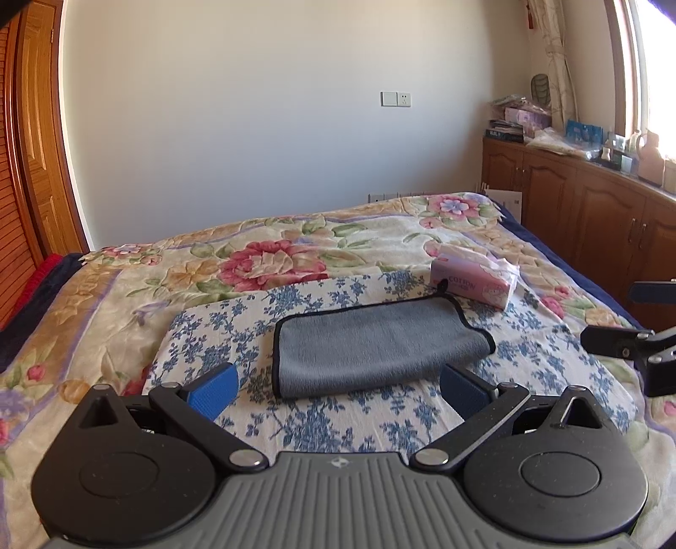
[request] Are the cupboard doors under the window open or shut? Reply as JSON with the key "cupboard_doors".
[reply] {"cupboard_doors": "shut"}
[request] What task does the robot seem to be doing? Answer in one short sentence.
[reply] The robot seems to be folding or straightening a piece of cloth.
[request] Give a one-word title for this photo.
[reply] Laundry
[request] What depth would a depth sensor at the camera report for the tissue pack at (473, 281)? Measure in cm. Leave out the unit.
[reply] 52.0
